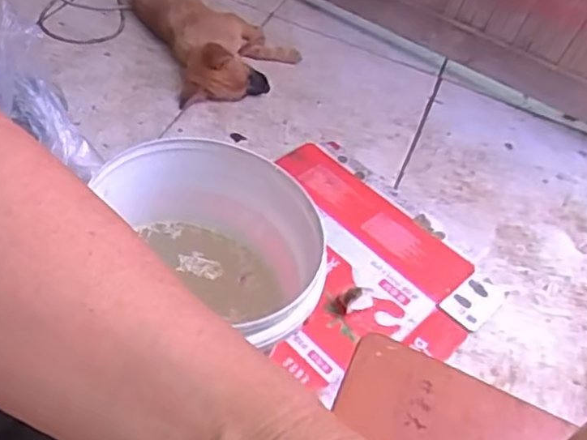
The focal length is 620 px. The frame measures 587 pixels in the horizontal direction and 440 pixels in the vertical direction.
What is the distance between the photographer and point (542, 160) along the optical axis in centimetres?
134.1

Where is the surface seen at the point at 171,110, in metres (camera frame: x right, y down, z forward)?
(-0.239, -0.215, 1.192)

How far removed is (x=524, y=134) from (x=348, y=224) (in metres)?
0.519

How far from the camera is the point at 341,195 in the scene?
3.711 ft

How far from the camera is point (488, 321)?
3.346 ft

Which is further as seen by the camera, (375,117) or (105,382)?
(375,117)

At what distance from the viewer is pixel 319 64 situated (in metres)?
1.481

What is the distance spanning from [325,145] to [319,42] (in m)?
0.438

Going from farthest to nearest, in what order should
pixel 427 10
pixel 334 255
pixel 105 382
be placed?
pixel 427 10, pixel 334 255, pixel 105 382

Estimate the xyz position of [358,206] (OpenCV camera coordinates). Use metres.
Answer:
(0.103, -0.026, 1.119)

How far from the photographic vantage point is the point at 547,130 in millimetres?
1442

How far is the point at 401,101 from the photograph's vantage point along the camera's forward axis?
1.360 metres

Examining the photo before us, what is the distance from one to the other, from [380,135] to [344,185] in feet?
0.585

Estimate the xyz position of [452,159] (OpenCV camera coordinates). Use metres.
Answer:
(0.292, -0.120, 1.291)

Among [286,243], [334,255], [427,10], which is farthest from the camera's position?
[427,10]

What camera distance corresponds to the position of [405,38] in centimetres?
151.2

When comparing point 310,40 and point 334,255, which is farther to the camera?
point 310,40

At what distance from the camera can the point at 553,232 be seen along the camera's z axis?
1221 mm

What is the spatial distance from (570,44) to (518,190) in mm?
375

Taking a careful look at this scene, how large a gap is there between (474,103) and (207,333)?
4.335 ft

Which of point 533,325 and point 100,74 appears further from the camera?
point 100,74

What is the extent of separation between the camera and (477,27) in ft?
4.650

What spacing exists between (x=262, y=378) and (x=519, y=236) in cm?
103.6
